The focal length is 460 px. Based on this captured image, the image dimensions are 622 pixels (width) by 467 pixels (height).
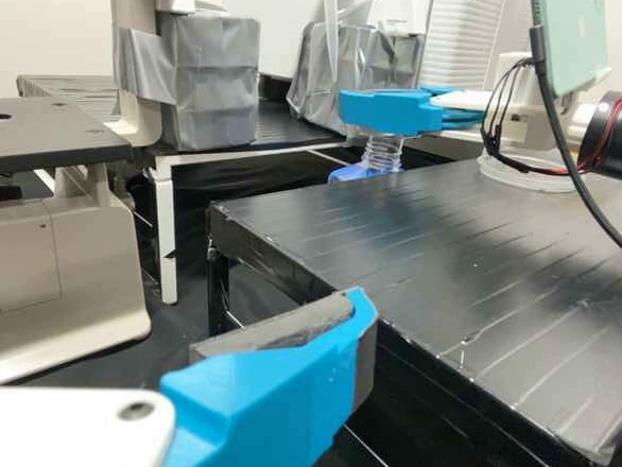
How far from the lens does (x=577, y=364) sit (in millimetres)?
187

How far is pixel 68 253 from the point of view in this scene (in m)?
0.358

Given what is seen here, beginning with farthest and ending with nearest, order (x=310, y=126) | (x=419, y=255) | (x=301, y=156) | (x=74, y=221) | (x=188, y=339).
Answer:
(x=301, y=156) → (x=310, y=126) → (x=188, y=339) → (x=74, y=221) → (x=419, y=255)

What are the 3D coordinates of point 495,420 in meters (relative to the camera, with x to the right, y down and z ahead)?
(0.066, 0.067, 0.167)

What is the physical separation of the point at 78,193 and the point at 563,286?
0.360 m

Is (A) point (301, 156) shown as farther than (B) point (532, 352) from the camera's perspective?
Yes

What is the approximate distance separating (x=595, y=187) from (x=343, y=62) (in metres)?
0.270

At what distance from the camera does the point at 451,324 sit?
205 millimetres

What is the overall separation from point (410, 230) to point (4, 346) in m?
0.312

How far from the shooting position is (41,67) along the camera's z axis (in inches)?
33.62

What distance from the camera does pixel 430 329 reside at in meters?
0.201

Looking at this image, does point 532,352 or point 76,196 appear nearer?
point 532,352

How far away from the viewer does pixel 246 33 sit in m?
0.403

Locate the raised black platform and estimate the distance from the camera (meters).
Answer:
(444, 261), 0.263 meters

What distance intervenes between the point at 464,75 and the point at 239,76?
0.303 meters

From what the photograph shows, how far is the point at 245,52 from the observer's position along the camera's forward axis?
407 millimetres

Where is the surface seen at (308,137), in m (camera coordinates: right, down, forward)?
(-0.003, -0.106, 0.514)

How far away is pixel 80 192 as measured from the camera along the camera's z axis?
385 mm
